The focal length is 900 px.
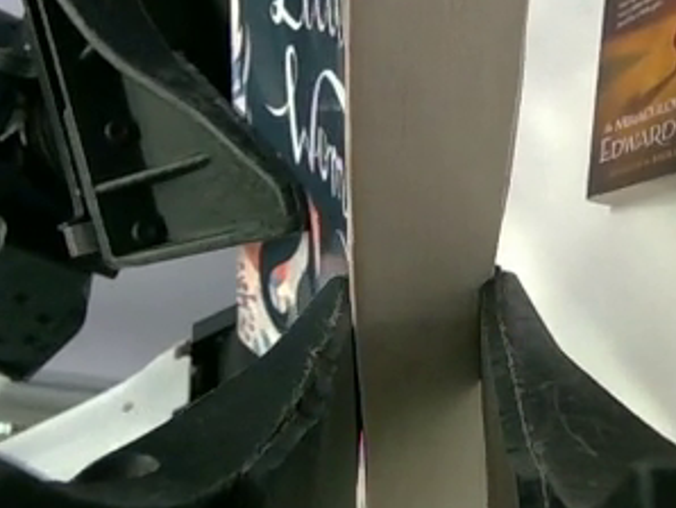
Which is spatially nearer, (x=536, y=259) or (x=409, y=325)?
(x=409, y=325)

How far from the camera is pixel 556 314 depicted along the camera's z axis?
17.39 inches

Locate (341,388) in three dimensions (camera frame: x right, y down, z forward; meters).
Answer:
(0.001, 0.017, 0.114)

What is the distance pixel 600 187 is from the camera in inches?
15.96

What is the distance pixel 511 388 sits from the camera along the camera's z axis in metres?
0.094

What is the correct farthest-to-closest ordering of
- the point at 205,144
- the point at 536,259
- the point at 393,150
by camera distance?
the point at 536,259 → the point at 205,144 → the point at 393,150

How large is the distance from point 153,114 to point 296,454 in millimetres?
176

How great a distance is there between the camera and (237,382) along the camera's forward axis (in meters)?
0.100

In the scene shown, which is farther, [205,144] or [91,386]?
[91,386]

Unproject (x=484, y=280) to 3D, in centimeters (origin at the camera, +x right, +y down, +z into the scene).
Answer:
(2.2, 0.4, 13.5)

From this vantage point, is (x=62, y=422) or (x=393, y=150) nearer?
(x=393, y=150)

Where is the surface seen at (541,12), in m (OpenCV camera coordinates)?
(0.121, -0.145, 0.518)

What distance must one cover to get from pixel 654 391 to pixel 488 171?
0.867ft

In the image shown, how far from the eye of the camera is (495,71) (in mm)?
118

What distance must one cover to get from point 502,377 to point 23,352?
1.156 ft

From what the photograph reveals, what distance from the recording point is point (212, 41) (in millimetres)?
260

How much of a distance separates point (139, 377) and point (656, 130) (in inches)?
11.33

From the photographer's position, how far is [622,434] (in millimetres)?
80

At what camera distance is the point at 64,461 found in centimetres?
47.7

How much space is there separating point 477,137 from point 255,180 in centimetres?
9.2

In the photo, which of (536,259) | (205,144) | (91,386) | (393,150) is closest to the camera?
(393,150)

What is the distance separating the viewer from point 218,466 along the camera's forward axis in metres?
0.076

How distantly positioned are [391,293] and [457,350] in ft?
0.054
